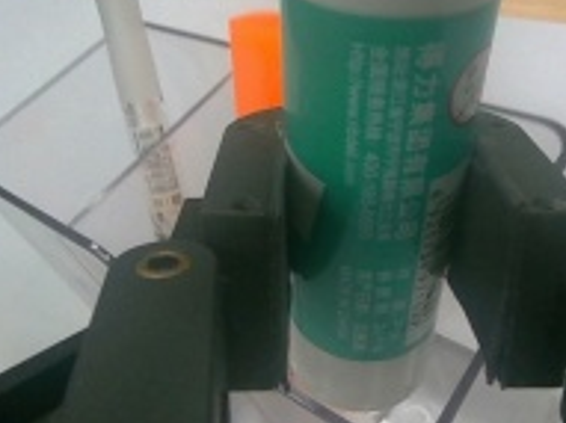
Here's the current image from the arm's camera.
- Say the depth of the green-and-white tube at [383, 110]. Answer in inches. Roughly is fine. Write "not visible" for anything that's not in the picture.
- 3 in
